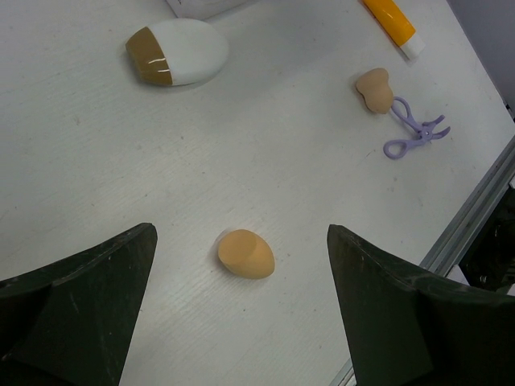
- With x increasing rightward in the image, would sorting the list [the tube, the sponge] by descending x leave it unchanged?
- Yes.
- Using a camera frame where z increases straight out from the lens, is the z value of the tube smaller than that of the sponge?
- No.
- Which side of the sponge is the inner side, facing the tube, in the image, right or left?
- Right.
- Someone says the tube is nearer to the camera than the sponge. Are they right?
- No.
